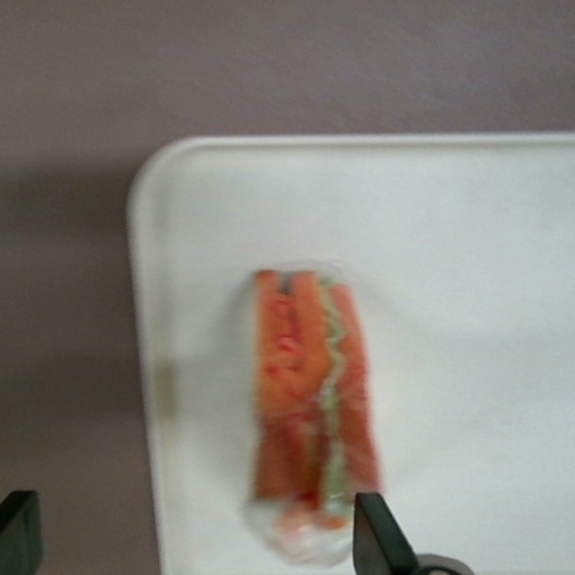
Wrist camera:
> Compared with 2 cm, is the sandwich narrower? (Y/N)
N.
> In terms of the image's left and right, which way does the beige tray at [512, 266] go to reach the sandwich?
Left.
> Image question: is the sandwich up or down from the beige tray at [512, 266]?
Down.
